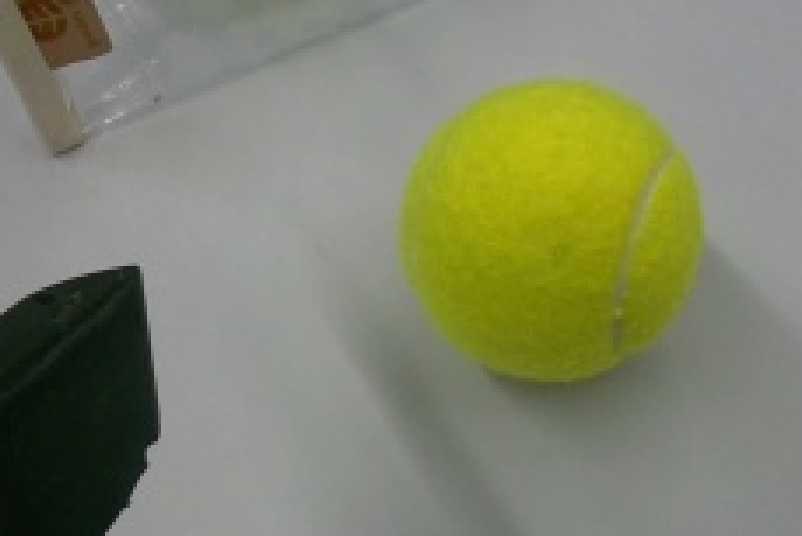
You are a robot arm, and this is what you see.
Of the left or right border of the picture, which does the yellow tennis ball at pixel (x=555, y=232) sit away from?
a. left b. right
a. left

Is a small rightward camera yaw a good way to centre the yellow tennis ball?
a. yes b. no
a. yes

